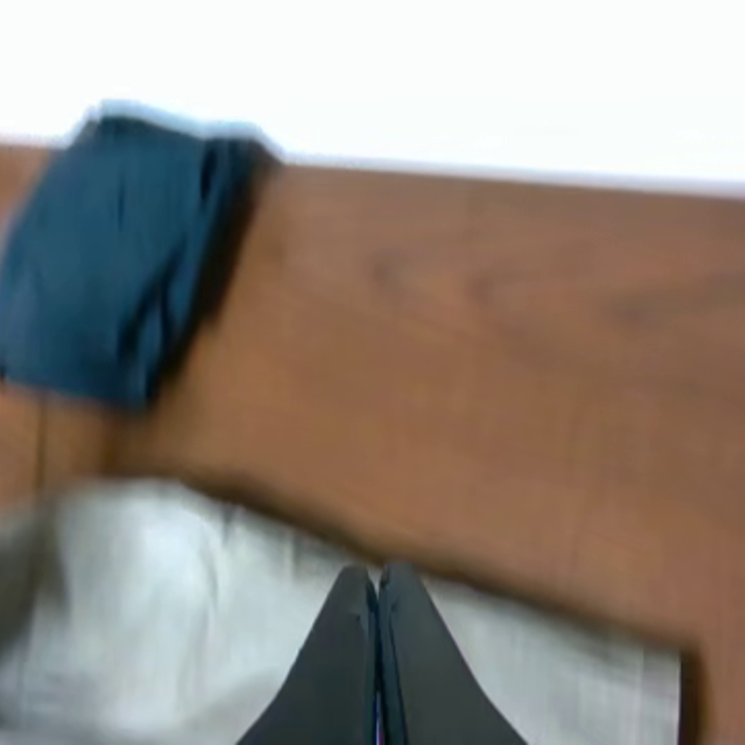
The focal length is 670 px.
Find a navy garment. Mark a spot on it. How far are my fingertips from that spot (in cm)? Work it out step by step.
Where the fingertips would meet: at (371, 616), depth: about 9.5 cm
Navy garment: at (114, 236), depth: about 61.7 cm
Forward = object depth - fingertip depth = 61.7 - 9.5 = 52.2 cm
Right of the fingertips: about -23.7 cm
Down from the fingertips: about -15.7 cm
Distance = sqrt(forward^2 + right^2 + down^2) = sqrt(52.2^2 + (-23.7)^2 + (-15.7)^2) = 59.4 cm
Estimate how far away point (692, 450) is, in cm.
39.6
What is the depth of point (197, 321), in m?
0.610
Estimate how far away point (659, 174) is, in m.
0.459
